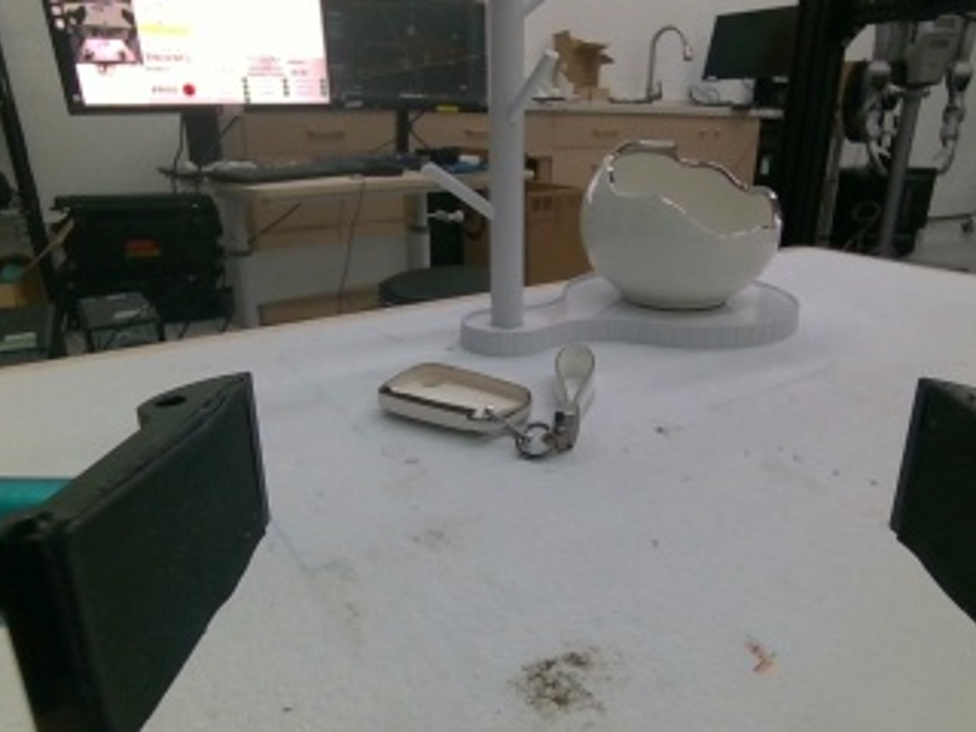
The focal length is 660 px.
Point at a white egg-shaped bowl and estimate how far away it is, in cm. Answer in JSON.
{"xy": [681, 227], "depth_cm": 40.6}
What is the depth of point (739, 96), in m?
3.458
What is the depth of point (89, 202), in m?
2.434
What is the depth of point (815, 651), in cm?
17.9
